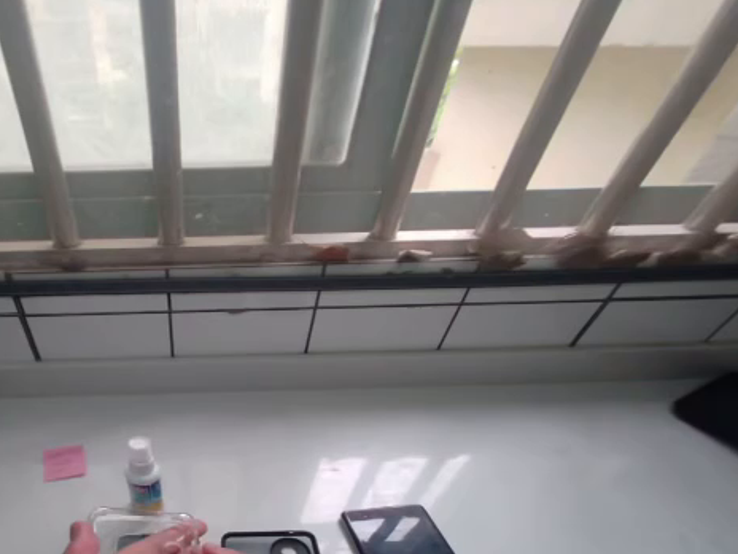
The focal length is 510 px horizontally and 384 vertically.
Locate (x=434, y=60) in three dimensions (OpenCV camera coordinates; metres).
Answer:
(0.034, -0.201, 0.474)

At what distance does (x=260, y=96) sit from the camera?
1.182 metres

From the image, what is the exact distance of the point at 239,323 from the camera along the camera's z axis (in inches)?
20.96

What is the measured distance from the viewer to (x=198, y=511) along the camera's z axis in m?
0.578

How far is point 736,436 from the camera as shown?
0.634 m

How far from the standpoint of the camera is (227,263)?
494 mm

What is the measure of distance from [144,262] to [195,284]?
56 mm

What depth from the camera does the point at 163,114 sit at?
0.414m

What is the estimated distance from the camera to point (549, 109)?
20.66 inches

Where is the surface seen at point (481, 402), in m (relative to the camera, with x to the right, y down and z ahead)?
(0.126, 0.191, 0.635)

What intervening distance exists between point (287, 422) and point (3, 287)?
36.9cm

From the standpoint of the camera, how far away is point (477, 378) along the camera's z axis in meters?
0.647

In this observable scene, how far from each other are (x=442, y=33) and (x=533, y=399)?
0.470 metres

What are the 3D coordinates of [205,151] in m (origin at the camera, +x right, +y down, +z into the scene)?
(-0.369, -0.380, 1.224)

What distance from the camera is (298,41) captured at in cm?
42.9
